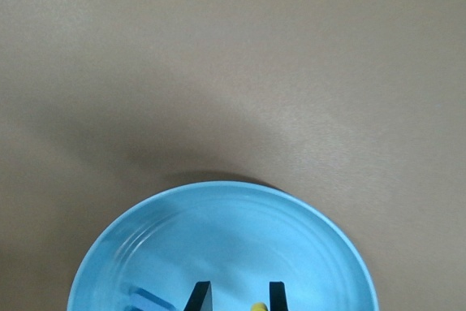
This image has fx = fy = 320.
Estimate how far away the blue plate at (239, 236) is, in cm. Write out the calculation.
Physical size ≈ 16.9 cm
Edges: (79, 267), (359, 256)
Size in pixels = √((359 − 79)² + (267 − 256)²) = 280 px
Distance from the camera = focal length × physical size ÷ size in pixels = 320 × 16.9 ÷ 280 = 19.3 cm
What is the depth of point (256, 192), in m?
0.189
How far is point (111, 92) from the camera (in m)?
0.197
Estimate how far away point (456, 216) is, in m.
0.217
